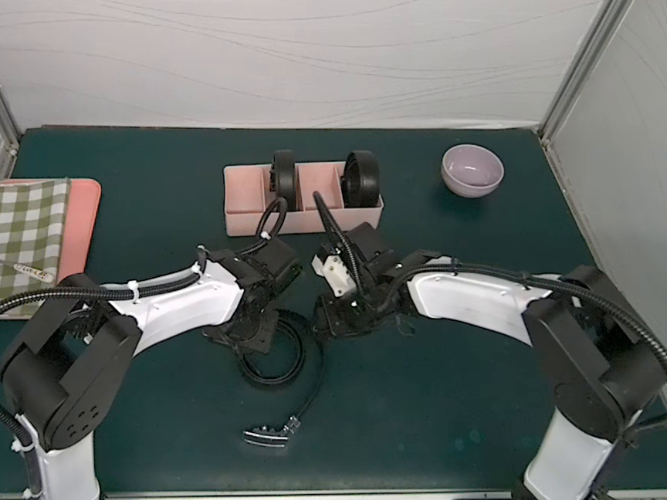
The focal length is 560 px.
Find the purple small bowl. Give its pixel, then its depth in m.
(468, 170), 1.138 m
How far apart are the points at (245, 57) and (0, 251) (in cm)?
58.9
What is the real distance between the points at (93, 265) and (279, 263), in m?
0.44
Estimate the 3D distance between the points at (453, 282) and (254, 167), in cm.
53.2
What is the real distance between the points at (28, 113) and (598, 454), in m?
1.15
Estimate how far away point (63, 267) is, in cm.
101.8
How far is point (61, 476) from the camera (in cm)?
55.5
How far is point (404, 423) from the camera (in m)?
0.84
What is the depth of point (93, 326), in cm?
53.3
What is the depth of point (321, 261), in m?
0.90
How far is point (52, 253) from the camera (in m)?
1.03
